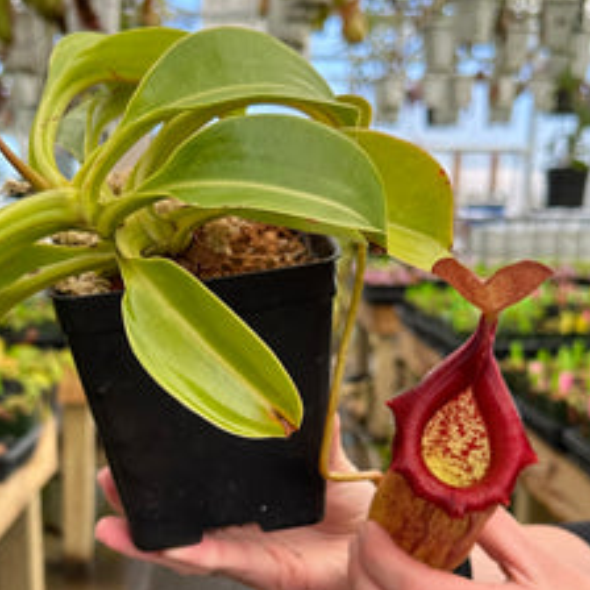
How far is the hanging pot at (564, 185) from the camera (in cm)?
601.6
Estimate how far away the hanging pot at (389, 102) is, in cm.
642.0
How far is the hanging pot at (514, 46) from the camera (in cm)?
368.8
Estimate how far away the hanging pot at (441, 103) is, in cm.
447.7
